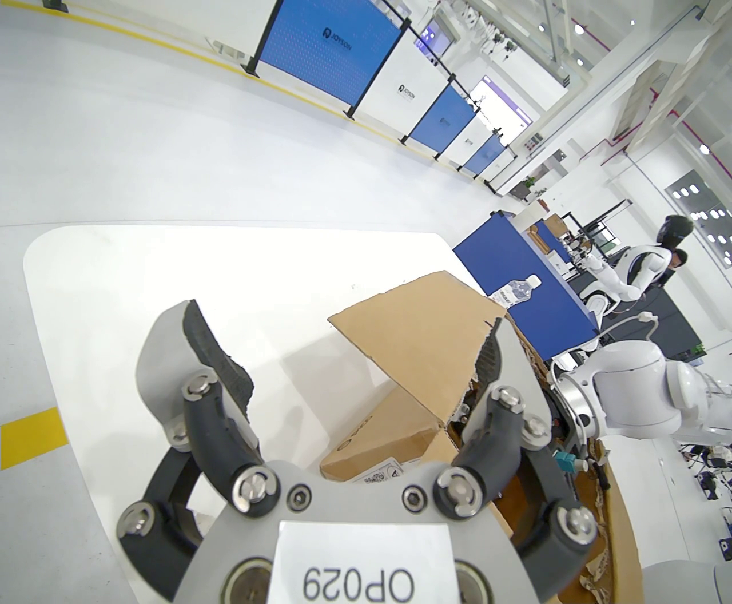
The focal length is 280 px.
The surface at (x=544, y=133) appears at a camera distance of 5.2m.
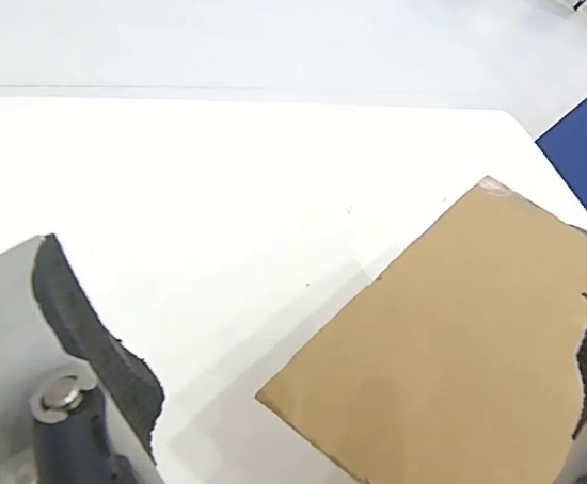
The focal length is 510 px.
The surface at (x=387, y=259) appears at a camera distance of 0.5m.
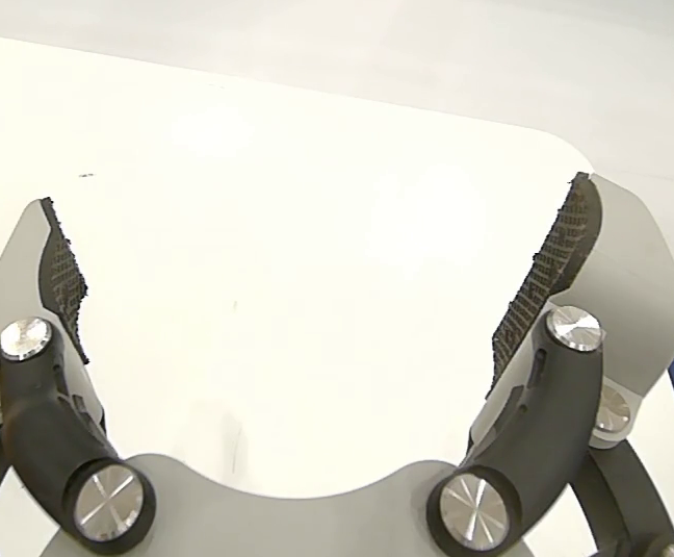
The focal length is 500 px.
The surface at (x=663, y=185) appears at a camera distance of 1.4m.
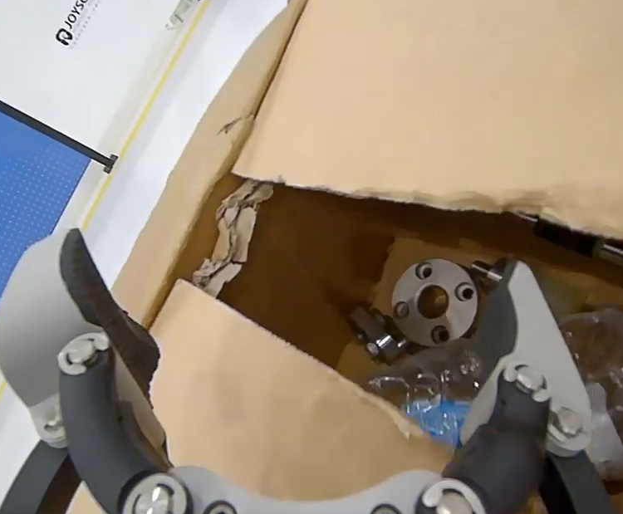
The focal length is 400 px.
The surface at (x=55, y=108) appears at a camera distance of 2.3m.
